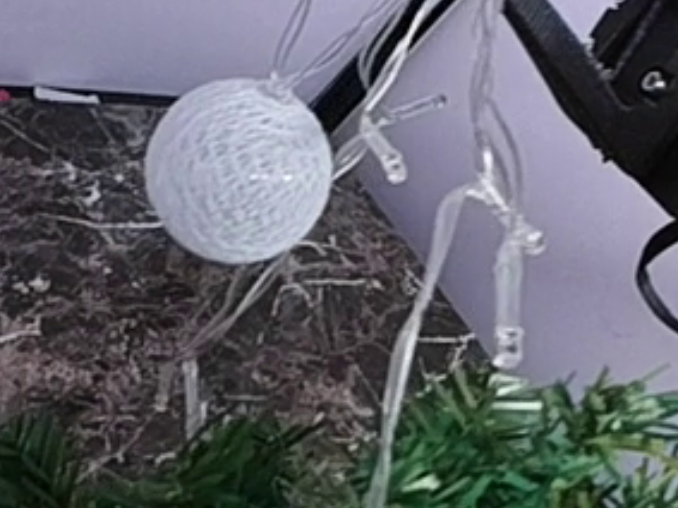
**Question:** What distance is the white ball at <238, 159> from the camera at?
a. 216 mm b. 104 mm
**Answer:** a

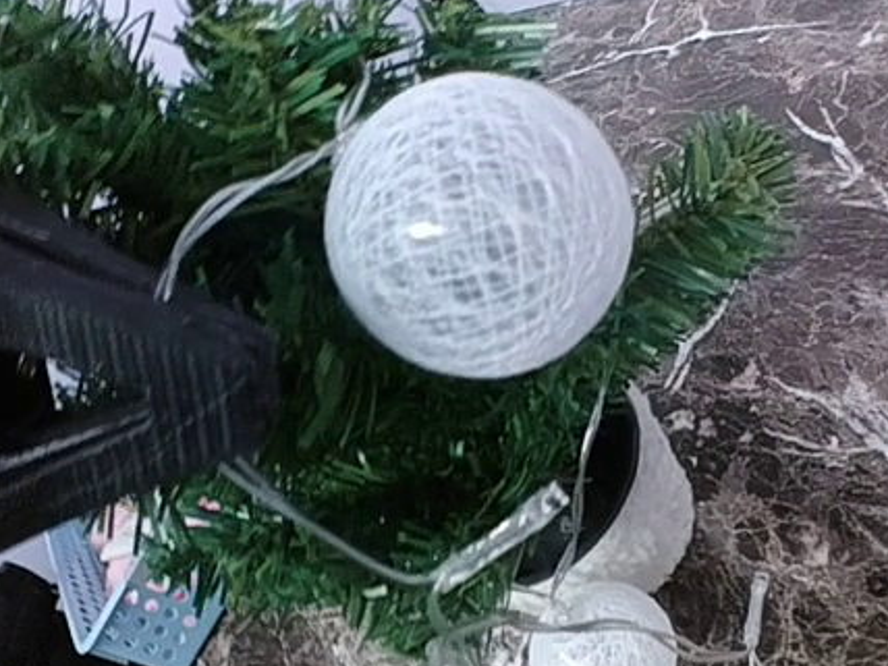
**Question:** What distance is the white ball at <478, 218> from the camera at?
a. 95 mm b. 194 mm
**Answer:** a

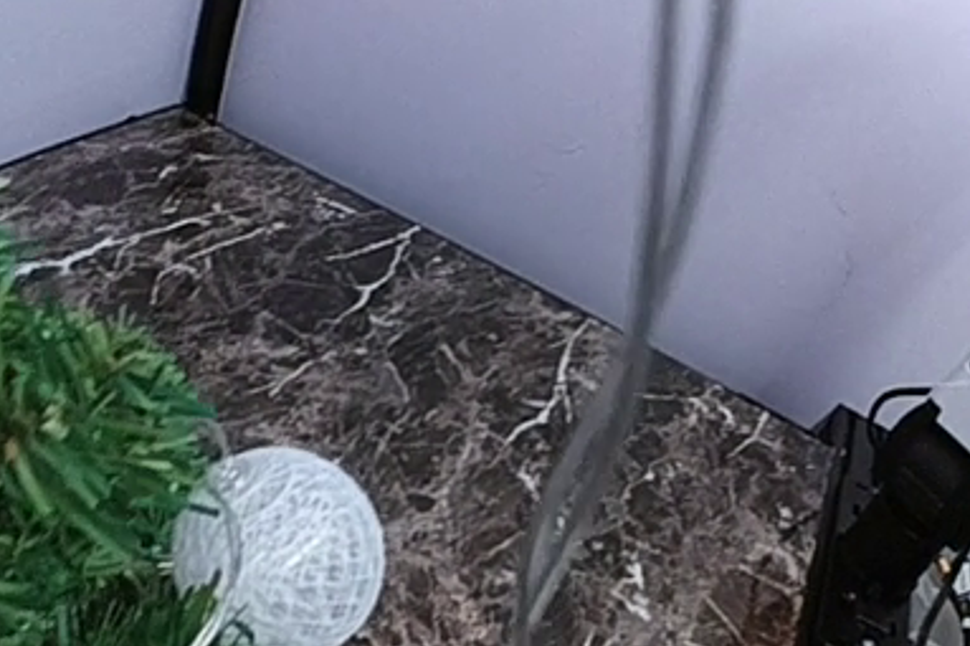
**Question:** What distance is the white ball at <312, 533> from the camera at?
a. 717 mm b. 1460 mm c. 173 mm d. 353 mm
**Answer:** c

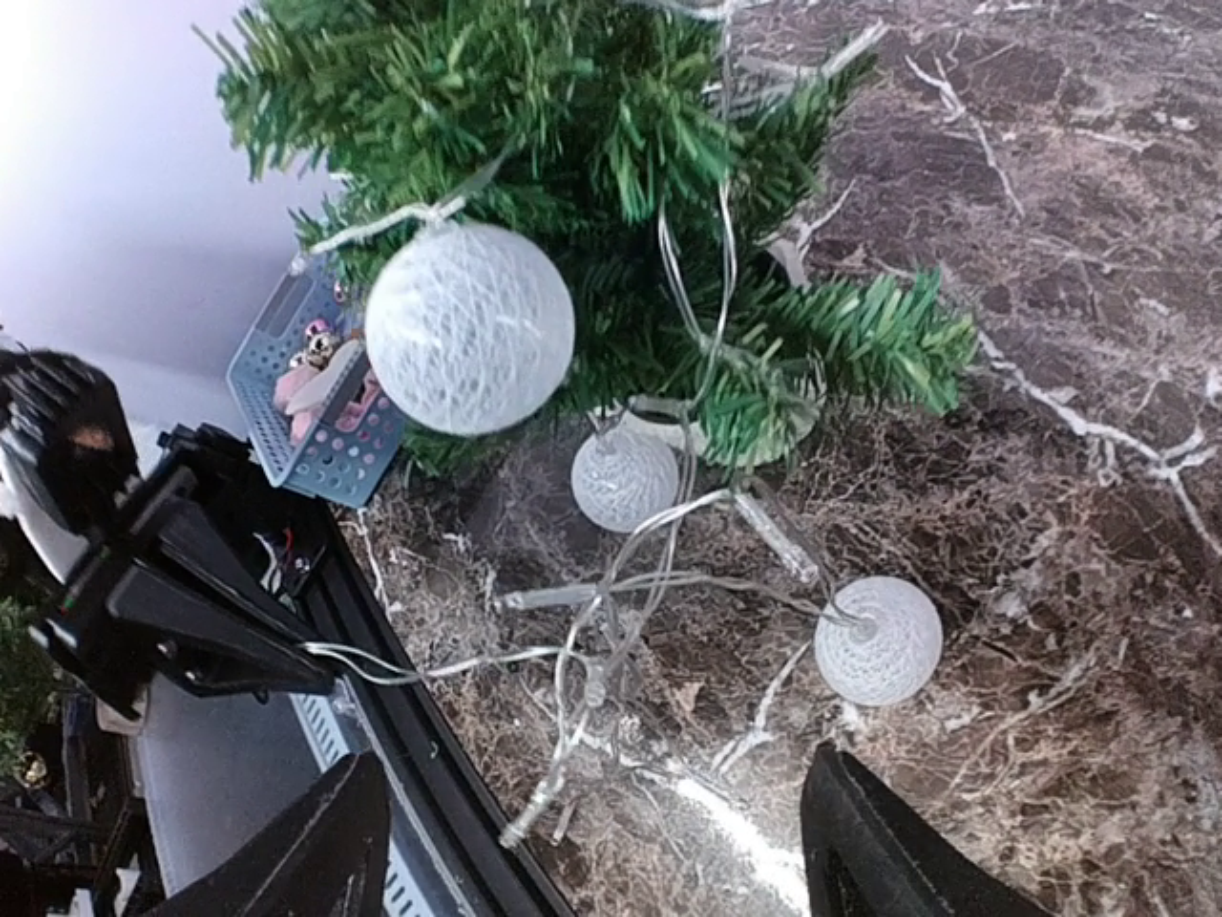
**Question:** What distance is the white ball at <468, 316> from the camera at?
a. 131 mm b. 533 mm c. 264 mm
**Answer:** a

